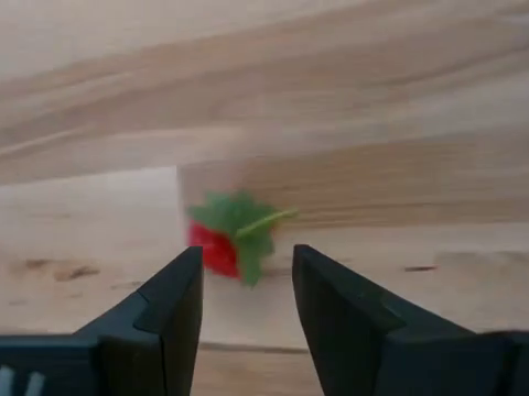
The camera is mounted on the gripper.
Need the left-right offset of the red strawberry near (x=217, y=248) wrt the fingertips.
Left: 0.4 in.

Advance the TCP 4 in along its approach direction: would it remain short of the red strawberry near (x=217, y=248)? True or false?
False.

